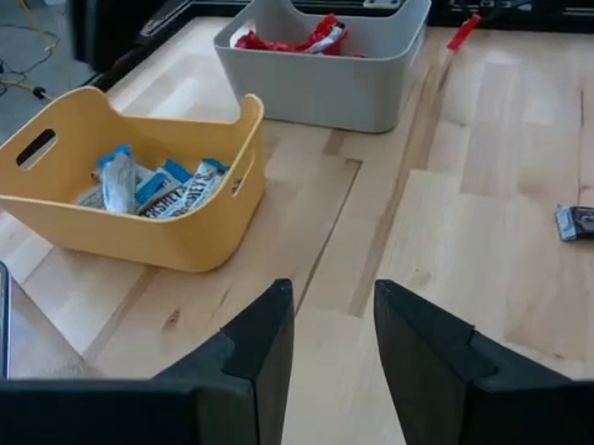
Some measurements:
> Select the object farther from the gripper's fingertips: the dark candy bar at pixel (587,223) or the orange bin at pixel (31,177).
orange bin
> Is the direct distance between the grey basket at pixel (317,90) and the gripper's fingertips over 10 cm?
yes
